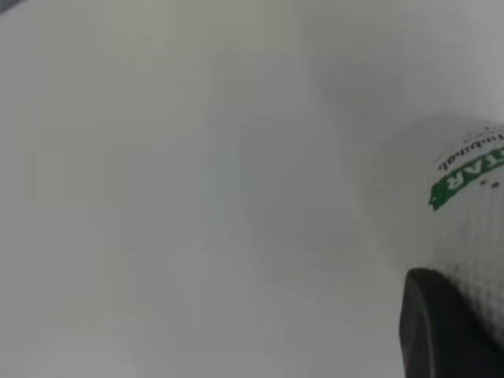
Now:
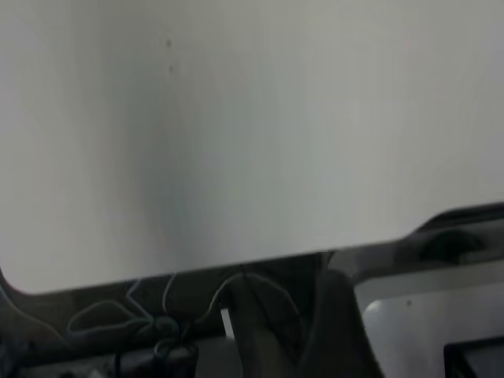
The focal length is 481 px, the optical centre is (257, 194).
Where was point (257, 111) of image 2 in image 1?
out of view
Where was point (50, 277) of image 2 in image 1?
out of view
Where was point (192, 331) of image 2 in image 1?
out of view
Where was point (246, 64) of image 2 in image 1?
out of view
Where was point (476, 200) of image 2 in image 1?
out of view
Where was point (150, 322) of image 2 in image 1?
out of view
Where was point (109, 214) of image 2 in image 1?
out of view
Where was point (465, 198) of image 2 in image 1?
out of view
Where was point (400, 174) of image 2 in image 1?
out of view
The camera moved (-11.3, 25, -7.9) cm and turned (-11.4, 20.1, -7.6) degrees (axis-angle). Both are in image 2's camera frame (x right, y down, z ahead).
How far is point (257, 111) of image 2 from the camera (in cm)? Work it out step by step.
Same point in image 1: out of view, so can't triangulate
Depth by eye ≈ 46.2 cm
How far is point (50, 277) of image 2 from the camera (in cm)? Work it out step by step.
Same point in image 1: out of view, so can't triangulate
Depth by eye ≈ 50.7 cm
